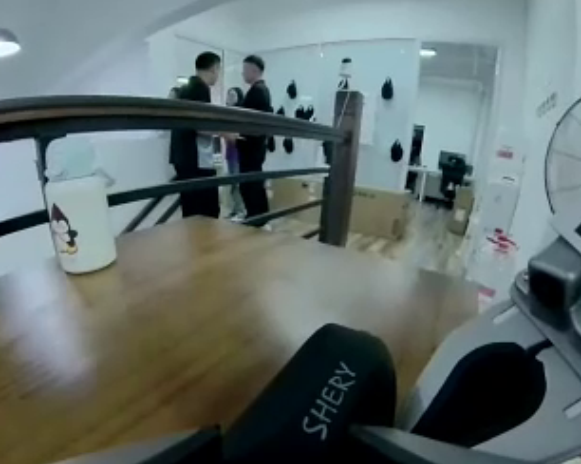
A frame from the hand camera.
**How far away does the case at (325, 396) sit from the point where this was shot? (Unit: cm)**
12 centimeters

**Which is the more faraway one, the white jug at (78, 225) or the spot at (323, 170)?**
the spot at (323, 170)

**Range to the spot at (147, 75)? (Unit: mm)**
2644 millimeters

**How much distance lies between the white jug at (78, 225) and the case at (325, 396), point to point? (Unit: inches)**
14 inches

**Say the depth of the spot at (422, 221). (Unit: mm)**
4152 millimeters

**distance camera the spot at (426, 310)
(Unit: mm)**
298 millimeters

